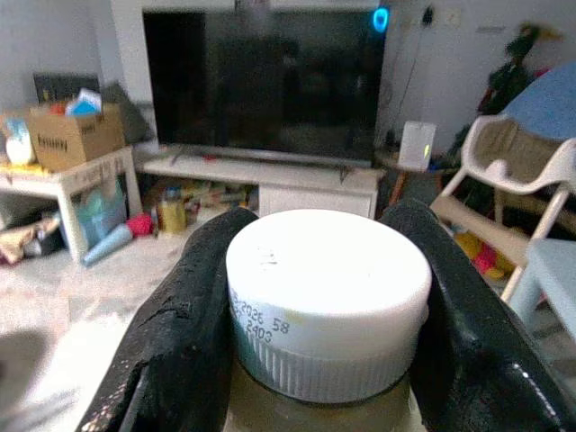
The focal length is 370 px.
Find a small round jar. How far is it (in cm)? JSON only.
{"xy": [328, 301], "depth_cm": 5.6}
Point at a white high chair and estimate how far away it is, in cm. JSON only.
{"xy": [518, 176], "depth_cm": 108.0}
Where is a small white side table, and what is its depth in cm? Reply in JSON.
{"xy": [63, 193], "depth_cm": 136.3}
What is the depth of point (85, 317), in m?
1.197
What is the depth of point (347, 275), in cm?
6.0
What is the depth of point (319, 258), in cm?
6.4
